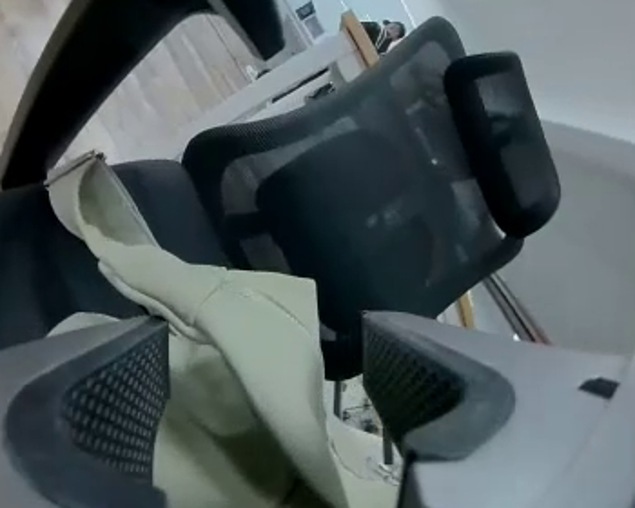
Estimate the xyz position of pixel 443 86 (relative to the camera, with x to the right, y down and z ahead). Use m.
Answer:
(0.235, -0.282, 0.411)

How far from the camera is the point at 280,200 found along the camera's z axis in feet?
1.243

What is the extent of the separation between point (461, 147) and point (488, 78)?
13.3cm

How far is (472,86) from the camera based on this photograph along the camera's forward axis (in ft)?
1.280

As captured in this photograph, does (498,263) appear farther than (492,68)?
Yes

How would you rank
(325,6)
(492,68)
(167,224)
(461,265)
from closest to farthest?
1. (167,224)
2. (492,68)
3. (461,265)
4. (325,6)

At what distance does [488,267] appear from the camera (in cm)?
53.9

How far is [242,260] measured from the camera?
16.58 inches

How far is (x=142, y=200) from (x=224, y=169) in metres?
0.139

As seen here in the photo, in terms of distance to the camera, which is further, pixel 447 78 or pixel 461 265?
pixel 461 265

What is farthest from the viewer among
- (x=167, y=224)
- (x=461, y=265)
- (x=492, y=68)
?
(x=461, y=265)

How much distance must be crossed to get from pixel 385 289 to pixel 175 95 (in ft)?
4.109

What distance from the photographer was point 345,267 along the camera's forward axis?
1.431ft

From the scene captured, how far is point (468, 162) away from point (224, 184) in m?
0.445

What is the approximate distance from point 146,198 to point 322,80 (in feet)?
1.490

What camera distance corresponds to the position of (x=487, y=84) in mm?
386

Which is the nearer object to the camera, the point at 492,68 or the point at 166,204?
the point at 166,204

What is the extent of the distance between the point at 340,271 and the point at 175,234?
0.251 meters

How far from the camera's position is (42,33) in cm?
42.2

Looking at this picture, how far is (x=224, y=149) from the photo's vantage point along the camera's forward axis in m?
0.335

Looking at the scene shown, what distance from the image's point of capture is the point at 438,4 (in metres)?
2.924

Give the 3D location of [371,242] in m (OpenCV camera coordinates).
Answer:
(0.084, -0.017, 0.437)

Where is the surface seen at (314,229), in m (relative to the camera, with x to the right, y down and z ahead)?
(-0.004, -0.035, 0.403)
